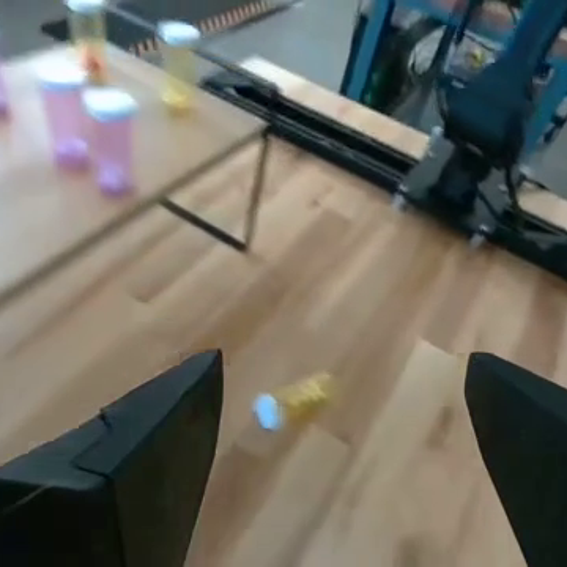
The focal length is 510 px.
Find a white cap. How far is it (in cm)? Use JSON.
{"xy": [111, 104], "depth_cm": 29.0}
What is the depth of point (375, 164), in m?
0.664
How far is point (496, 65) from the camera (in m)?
0.527
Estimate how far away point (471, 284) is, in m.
0.564
